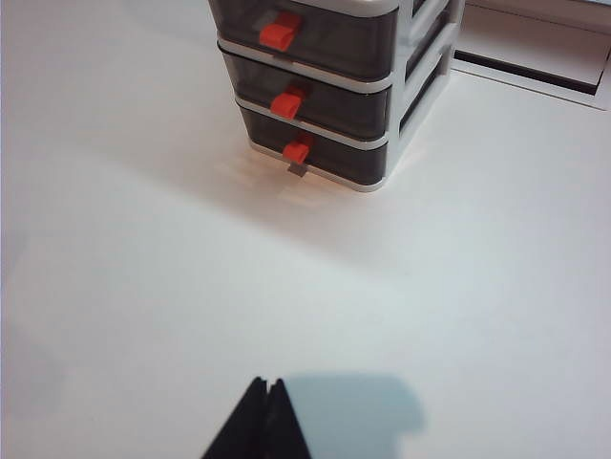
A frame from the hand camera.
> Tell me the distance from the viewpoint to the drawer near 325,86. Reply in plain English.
It's 0.281 m away.
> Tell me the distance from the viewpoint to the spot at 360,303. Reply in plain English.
It's 0.296 m away.
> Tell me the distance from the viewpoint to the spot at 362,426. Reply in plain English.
It's 0.255 m away.
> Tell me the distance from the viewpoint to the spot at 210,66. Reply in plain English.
It's 0.454 m away.
